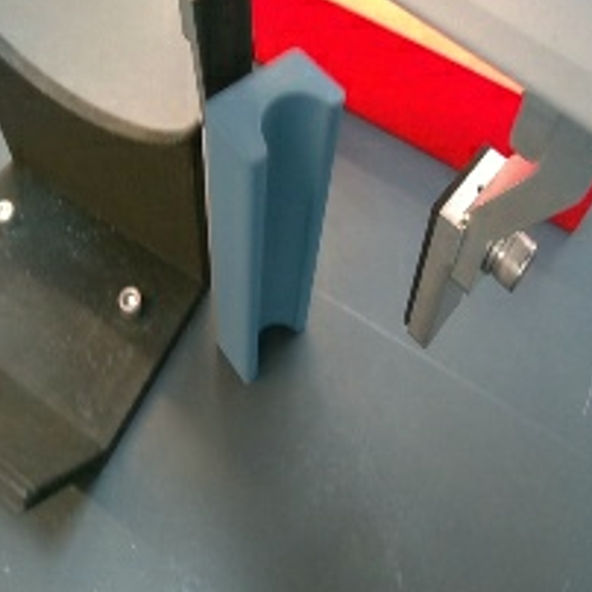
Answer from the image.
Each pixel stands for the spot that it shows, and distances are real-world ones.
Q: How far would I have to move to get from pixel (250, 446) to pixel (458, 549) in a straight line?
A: 0.089 m
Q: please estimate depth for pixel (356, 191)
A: 0.263 m
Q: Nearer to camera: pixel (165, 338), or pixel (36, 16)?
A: pixel (165, 338)
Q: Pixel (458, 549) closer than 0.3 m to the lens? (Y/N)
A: Y
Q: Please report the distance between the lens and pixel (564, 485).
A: 0.199 m
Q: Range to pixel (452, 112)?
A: 0.260 m
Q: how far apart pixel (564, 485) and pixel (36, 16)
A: 0.373 m
